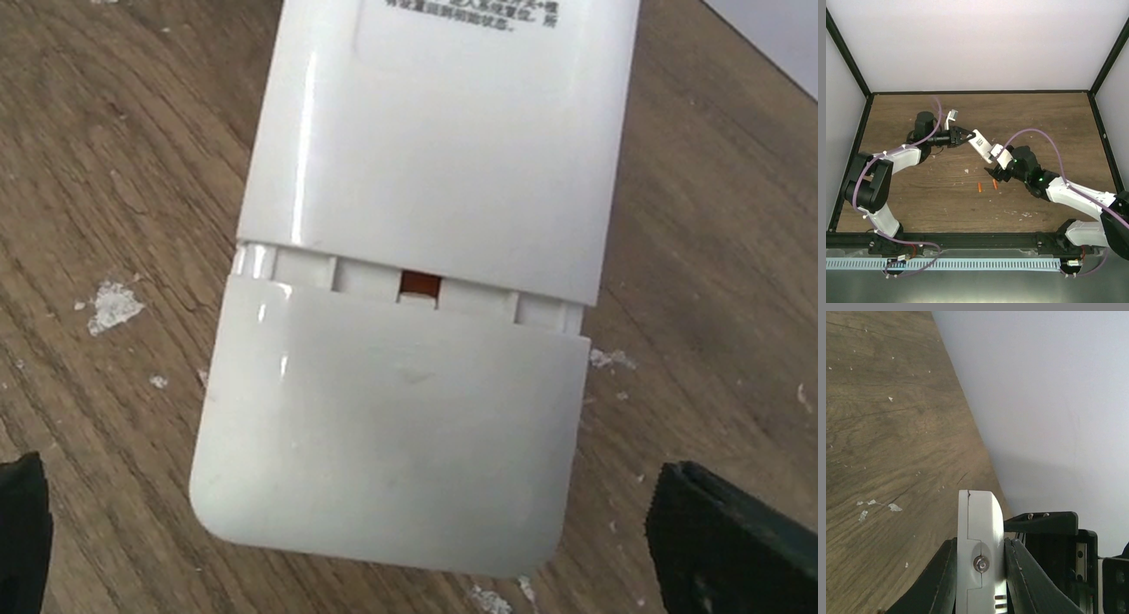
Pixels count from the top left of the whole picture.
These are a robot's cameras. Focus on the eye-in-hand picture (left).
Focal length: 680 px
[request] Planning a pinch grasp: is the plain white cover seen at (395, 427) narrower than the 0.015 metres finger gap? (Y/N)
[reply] N
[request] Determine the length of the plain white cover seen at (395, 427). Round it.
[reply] It measures roughly 0.05 metres.
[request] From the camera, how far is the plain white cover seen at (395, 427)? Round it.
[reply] Close to 0.09 metres.
